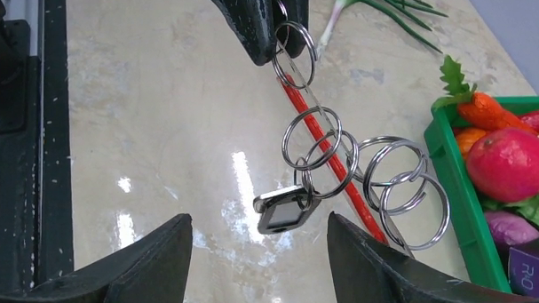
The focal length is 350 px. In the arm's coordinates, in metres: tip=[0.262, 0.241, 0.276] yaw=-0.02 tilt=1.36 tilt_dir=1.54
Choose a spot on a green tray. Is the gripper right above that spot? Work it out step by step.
Green tray: at (477, 244)
Going straight down, the gripper lands at: (258, 220)
Offset right in the picture: about 0.263 m
Offset up in the picture: about 0.063 m (measured parallel to the ground, though from here the point appears below the landing spot)
Picture right, in the arm's axes = (cos(yaw), sin(yaw)) = (cos(-0.02), sin(-0.02)) = (1.000, -0.020)
Picture up, in the arm's axes = (-sin(yaw), cos(yaw)) = (0.020, 1.000)
Move = offset right * picture right + offset up * picture up = 0.263 * (1.000, -0.020) + 0.063 * (0.020, 1.000) = (0.264, 0.058) m
Goal = tip + move = (0.262, 0.241) + (0.264, 0.058) = (0.526, 0.299) m
Length of the move = sqrt(0.264^2 + 0.058^2) = 0.270 m
Lined up (within 0.02 m)? 0.270 >= 0.02, so no
